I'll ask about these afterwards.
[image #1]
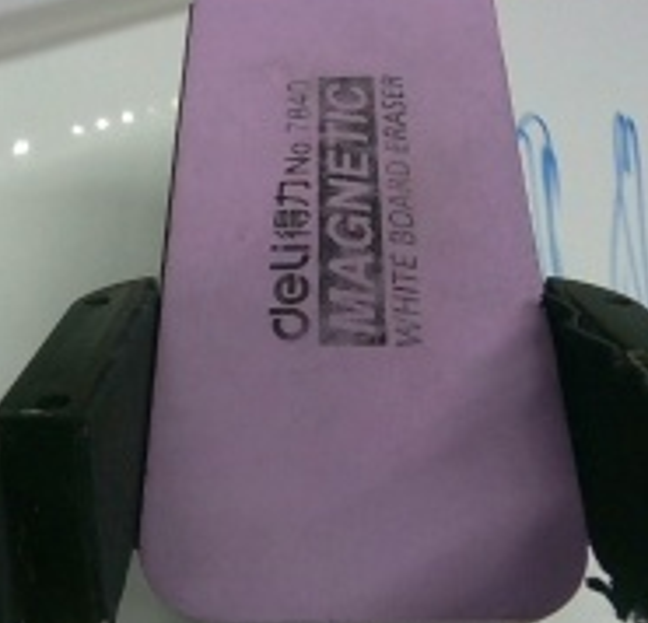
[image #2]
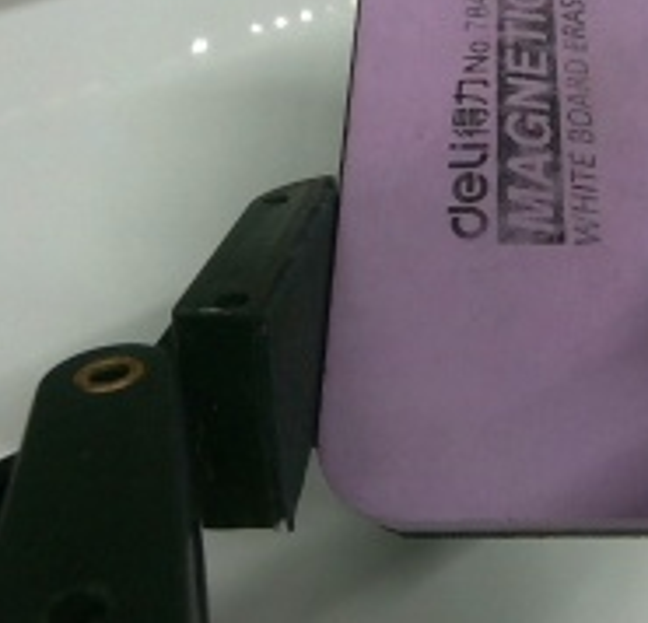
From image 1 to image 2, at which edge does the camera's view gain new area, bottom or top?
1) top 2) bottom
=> 2
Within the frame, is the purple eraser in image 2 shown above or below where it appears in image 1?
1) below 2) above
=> 2
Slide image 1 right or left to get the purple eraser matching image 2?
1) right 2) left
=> 1
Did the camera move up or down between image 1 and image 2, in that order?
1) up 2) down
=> 2
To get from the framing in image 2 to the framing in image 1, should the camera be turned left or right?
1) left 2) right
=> 2
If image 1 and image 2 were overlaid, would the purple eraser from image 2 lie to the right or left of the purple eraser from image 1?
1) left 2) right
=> 2
